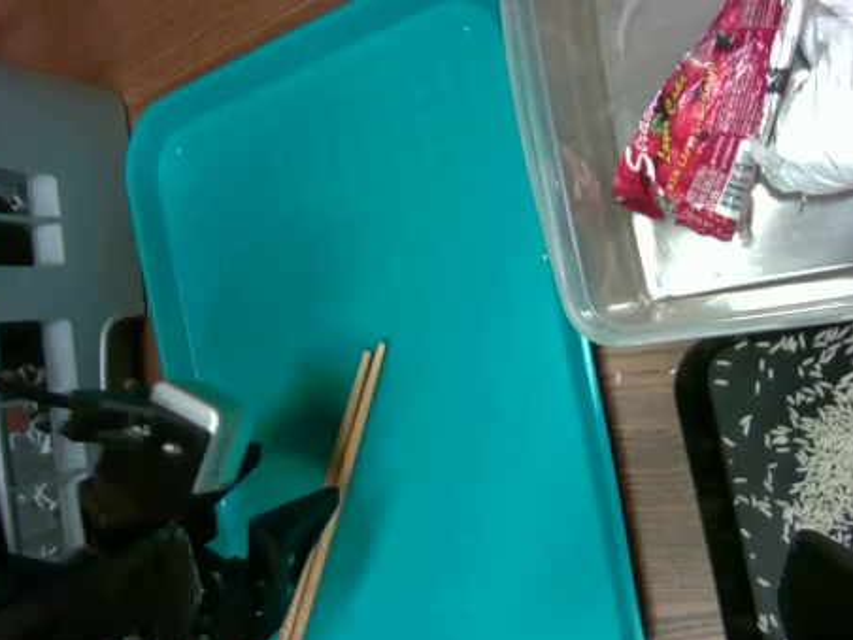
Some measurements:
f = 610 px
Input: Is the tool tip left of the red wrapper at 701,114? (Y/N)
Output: Y.
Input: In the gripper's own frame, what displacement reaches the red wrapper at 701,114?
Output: 92 mm to the right; 49 mm up; 208 mm forward.
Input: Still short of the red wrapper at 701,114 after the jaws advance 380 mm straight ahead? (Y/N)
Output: N.
